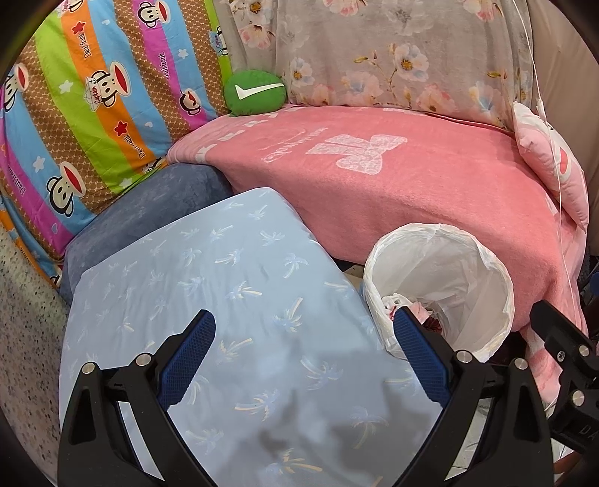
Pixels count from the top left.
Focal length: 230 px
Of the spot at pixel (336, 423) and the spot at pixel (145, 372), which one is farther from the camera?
The spot at pixel (336, 423)
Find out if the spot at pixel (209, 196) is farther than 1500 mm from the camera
No
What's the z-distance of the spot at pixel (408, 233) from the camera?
365 mm
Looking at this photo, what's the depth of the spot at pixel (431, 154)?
508 mm
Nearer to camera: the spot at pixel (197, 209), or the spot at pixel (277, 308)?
The spot at pixel (277, 308)
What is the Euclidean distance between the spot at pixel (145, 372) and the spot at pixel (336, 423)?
219 mm
